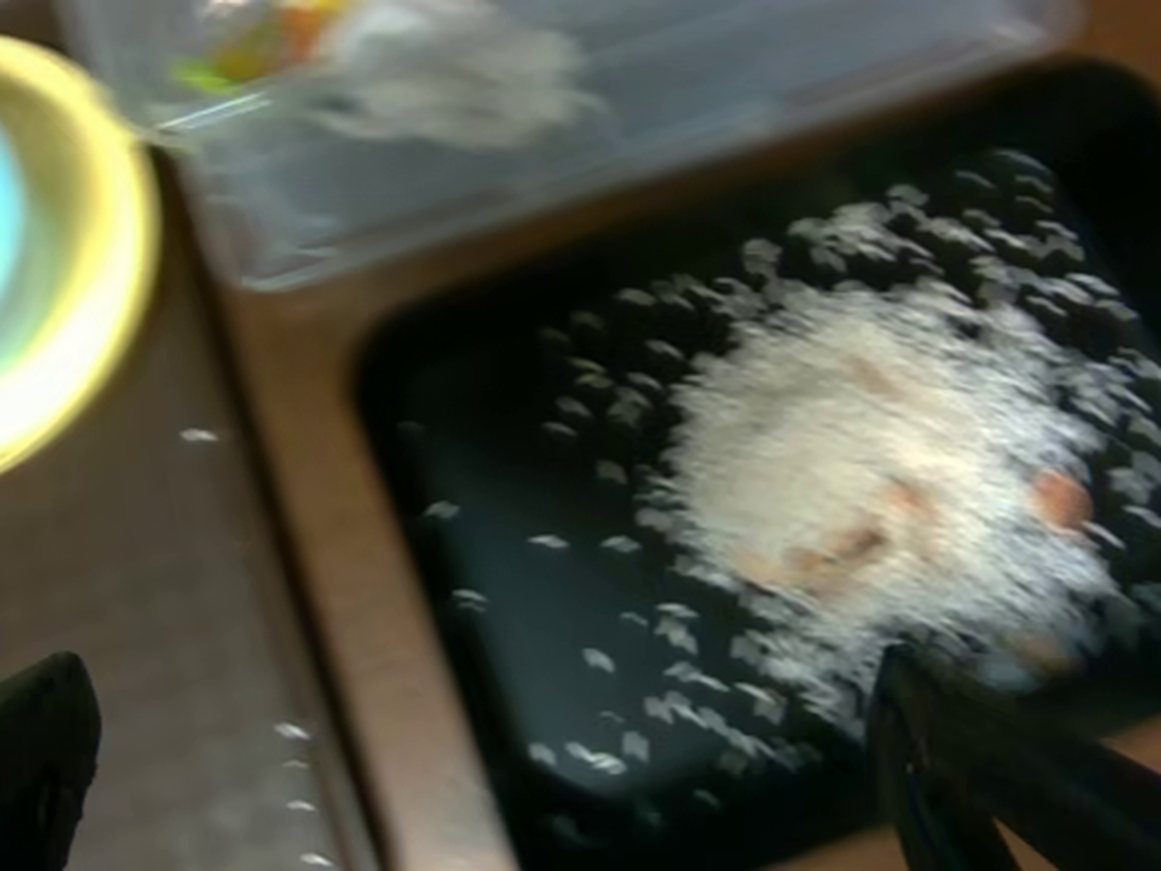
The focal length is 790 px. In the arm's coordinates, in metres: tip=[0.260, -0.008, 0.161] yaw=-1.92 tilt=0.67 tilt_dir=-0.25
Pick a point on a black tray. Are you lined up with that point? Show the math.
Black tray: pixel (451, 376)
Spot straight below the gripper: (509, 660)
Offset right in the picture ≈ -0.020 m
Offset up in the picture ≈ 0.097 m
Picture right, in the arm's axes = (cos(yaw), sin(yaw)) = (cos(-1.92), sin(-1.92)) = (-0.342, -0.940)
Picture up, in the arm's axes = (-sin(yaw), cos(yaw)) = (0.940, -0.342)
Move = offset right * picture right + offset up * picture up = -0.020 * (-0.342, -0.940) + 0.097 * (0.940, -0.342) = (0.098, -0.014) m
Target = tip + move = (0.260, -0.008) + (0.098, -0.014) = (0.358, -0.022) m
Distance to move = sqrt(0.098^2 + (-0.014)^2) = 0.099 m
Lined up (within 0.02 m)? 0.099 >= 0.02, so no
